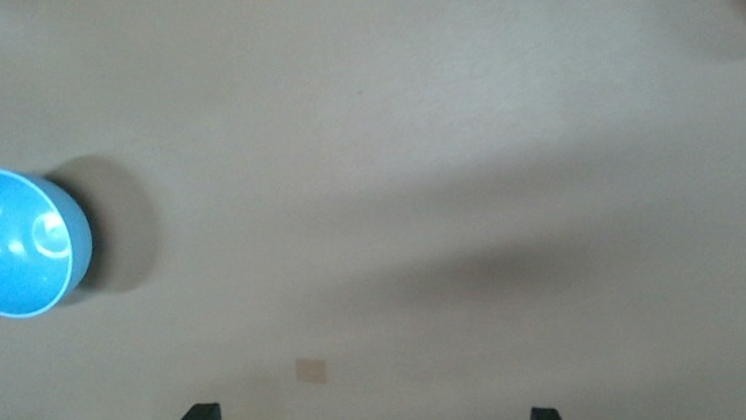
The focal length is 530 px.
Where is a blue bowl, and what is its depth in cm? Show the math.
Position in the image: (34, 231)
Edge pixels: (35, 178), (35, 315)
Size in pixels = 315 - 178 = 137 px
True size ~ 12.5 cm
Depth = focal length * true size / size in pixels = 530 * 12.5 / 137 = 48.4 cm
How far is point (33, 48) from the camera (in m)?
0.482
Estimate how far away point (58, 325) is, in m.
0.536
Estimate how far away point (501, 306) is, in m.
0.460
